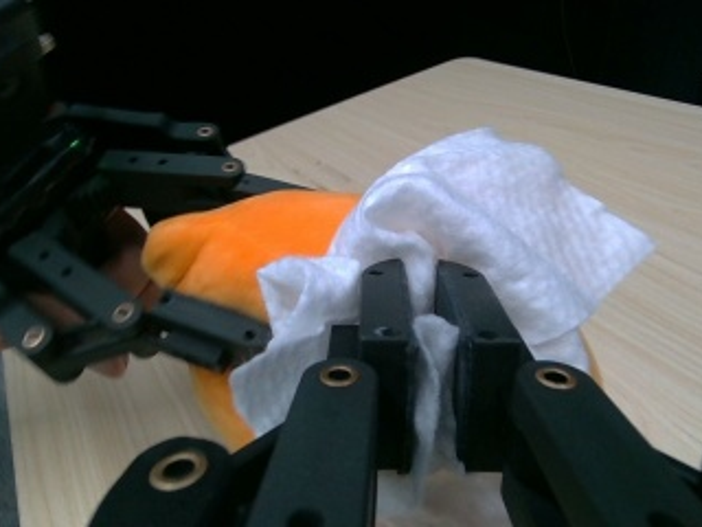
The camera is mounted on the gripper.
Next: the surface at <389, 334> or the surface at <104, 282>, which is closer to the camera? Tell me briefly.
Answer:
The surface at <389, 334> is in front.
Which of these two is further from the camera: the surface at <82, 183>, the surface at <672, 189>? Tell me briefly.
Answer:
The surface at <672, 189> lies farther out.
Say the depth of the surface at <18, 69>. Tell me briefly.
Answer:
About 15.6 cm from the camera.
